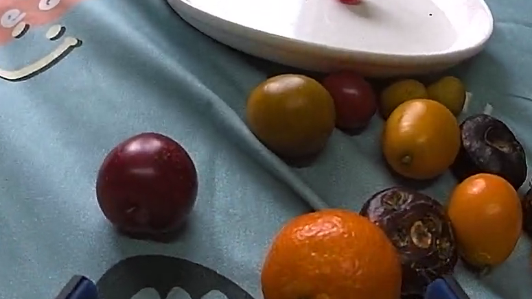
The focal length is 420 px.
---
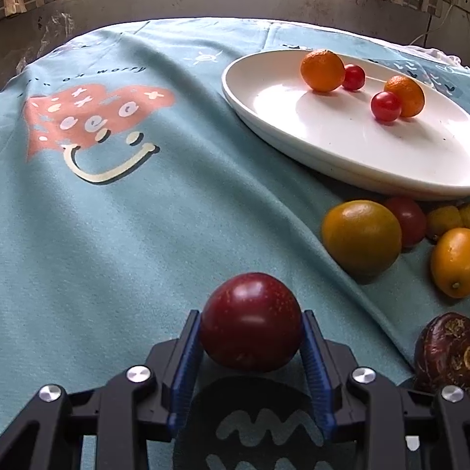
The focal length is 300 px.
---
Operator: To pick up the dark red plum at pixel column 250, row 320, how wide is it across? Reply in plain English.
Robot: For the dark red plum at pixel column 250, row 320, the width is 0.037 metres.
